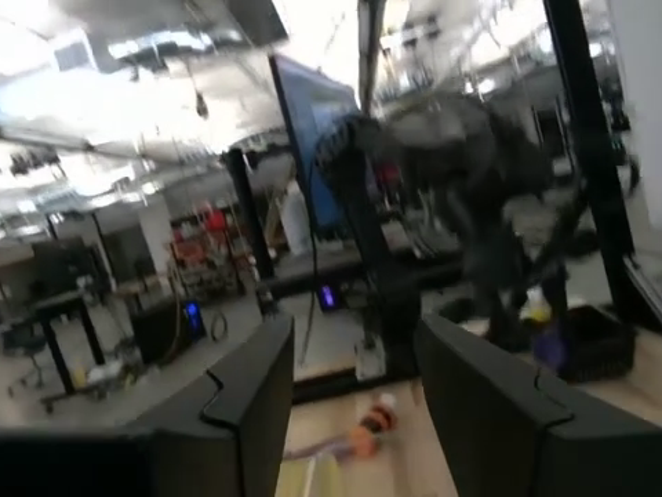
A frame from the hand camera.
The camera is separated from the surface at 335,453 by 585 mm.
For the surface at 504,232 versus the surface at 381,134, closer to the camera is the surface at 504,232.
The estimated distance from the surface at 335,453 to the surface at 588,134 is 590 mm.
